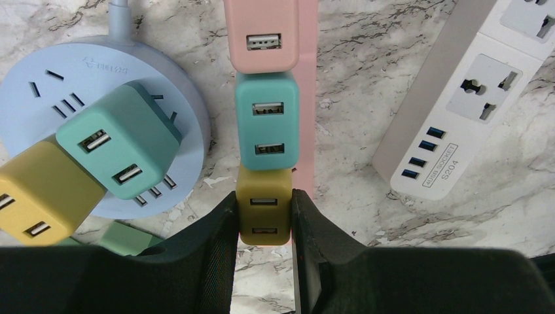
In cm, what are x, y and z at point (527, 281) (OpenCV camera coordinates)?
(2.8, 1.4, 3.2)

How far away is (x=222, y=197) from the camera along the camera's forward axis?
8.63 inches

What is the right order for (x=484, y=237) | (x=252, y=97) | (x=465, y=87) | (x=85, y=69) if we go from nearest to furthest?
(x=252, y=97) < (x=85, y=69) < (x=465, y=87) < (x=484, y=237)

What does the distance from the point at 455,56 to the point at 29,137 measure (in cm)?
24.1

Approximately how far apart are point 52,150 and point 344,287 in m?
0.157

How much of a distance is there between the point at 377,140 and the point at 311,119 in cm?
6.5

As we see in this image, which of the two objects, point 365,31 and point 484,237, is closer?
point 365,31

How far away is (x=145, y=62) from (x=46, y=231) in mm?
92

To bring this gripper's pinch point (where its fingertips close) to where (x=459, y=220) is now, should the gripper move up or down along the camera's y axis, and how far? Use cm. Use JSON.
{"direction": "down", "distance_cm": 3.7}

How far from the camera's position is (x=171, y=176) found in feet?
0.567

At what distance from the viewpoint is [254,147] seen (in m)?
0.121

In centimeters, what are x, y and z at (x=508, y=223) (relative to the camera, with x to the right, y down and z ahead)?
(21.5, 5.9, 26.4)

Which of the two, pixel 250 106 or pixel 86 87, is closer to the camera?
pixel 250 106

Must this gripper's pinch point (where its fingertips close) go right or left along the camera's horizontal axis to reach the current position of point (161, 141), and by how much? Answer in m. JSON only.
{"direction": "left", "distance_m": 0.048}

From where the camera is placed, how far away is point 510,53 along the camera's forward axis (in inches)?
6.12

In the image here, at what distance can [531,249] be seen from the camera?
0.287m

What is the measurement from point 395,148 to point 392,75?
0.048m

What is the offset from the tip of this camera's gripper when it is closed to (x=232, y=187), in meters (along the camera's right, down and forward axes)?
(-0.029, 0.002, 0.067)

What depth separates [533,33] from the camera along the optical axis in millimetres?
152

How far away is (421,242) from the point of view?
0.265 meters

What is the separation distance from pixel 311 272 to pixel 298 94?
0.069m

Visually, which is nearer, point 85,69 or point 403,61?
point 85,69

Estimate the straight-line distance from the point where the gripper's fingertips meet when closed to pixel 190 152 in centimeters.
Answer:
5.4

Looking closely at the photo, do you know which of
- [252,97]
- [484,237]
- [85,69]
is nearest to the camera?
[252,97]

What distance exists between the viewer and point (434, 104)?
0.547ft

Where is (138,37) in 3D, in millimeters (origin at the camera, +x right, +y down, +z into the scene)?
(-81, -71, 161)

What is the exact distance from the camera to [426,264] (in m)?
0.033
